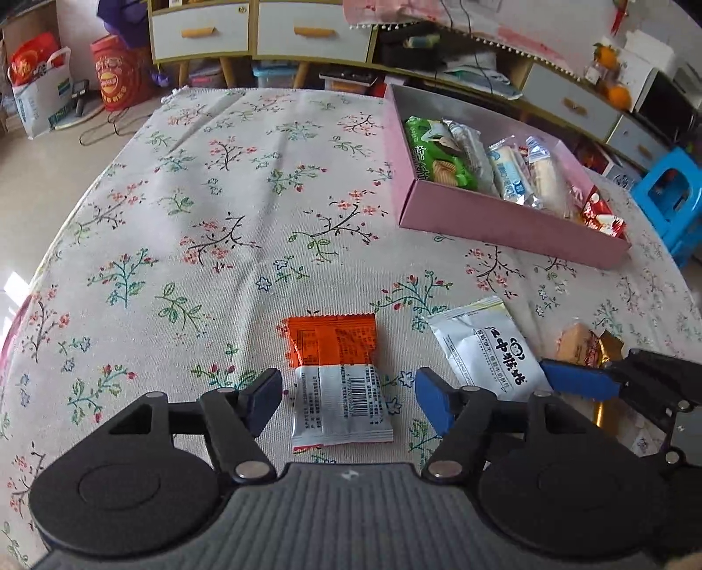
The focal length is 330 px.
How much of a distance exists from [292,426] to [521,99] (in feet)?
4.01

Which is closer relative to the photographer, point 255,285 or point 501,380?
point 501,380

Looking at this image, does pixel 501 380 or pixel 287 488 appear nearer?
pixel 287 488

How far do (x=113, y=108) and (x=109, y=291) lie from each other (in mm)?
1324

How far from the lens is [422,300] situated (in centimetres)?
20.4

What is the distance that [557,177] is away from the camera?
0.821 feet

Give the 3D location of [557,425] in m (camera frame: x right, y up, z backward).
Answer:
(0.061, -0.037, -0.076)

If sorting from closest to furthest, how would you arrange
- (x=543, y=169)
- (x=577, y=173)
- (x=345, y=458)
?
(x=345, y=458) < (x=543, y=169) < (x=577, y=173)

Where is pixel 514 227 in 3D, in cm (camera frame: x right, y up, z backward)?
(13.2, 5.6, -23.1)

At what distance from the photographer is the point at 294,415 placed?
0.15m

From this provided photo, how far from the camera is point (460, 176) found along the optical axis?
0.755 feet

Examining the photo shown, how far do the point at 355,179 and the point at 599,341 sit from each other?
229 mm

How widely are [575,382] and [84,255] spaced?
1.122 ft

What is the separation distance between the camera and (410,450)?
15.3 centimetres

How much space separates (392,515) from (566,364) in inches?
6.50

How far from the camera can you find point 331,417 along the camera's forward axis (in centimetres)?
14.9

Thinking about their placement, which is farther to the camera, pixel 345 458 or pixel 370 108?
pixel 370 108

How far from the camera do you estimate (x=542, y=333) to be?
20.5 cm

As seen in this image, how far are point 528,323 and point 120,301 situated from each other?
27.5 cm

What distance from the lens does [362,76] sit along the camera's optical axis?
90.1cm

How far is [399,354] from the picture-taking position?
7.17 inches

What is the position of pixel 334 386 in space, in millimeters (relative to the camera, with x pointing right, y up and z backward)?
(-7, -43, -158)

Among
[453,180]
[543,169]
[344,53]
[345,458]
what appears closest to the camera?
[345,458]
